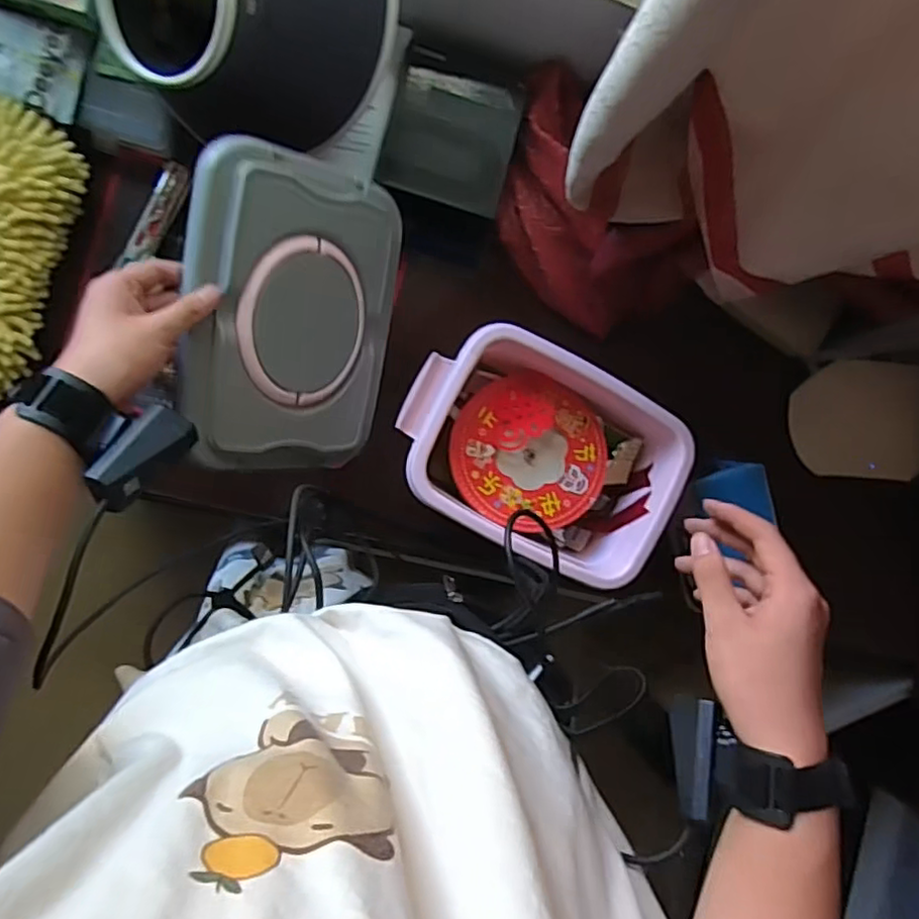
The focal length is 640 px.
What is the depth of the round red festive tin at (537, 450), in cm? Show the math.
Endpoints: (448, 454), (608, 454)
Real span ≈ 16.0 cm
Apparent span = 608 - 448 = 160 px
Depth = focal length * real span / apparent span = 640 * 16.0 / 160 = 64.0 cm
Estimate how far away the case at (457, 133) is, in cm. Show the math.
Endpoints: (467, 78), (432, 201)
Real span ≈ 12.1 cm
Apparent span = sqrt((467 - 432)^2 + (201 - 78)^2) = 128 px
Depth = focal length * real span / apparent span = 640 * 12.1 / 128 = 60.5 cm
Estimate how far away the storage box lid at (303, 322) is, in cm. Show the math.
Endpoints: (305, 154), (261, 470)
Real span ≈ 26.0 cm
Apparent span = sqrt((305 - 261)^2 + (470 - 154)^2) = 319 px
Depth = focal length * real span / apparent span = 640 * 26.0 / 319 = 52.2 cm
